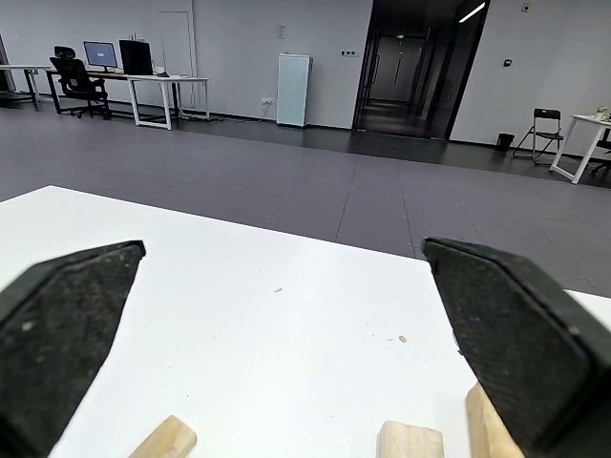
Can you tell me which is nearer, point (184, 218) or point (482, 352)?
point (482, 352)

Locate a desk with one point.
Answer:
(162, 85)

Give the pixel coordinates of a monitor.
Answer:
(100, 54)

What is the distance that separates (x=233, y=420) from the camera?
0.682 feet

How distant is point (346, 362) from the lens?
25.6cm

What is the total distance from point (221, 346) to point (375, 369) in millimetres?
138

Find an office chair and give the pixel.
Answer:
(76,81)

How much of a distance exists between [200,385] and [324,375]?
10.0 cm

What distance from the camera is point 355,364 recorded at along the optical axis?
0.831 feet

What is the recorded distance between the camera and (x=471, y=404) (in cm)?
22.4

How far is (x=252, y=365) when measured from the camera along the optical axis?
24.7 cm

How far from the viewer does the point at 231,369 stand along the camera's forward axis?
242mm

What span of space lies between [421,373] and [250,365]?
14.8cm

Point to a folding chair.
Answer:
[542,129]

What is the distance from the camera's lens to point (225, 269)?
1.177ft

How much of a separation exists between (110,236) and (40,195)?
22.1 centimetres

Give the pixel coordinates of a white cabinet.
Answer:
(293, 91)

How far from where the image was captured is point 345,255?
404 mm

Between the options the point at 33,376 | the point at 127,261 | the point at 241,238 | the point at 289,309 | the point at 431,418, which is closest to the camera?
the point at 33,376

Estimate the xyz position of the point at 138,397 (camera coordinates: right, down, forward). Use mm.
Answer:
(-119, 120, 217)

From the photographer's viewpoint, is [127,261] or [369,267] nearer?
[127,261]

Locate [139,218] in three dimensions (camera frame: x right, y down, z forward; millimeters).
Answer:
(-248, -28, 454)
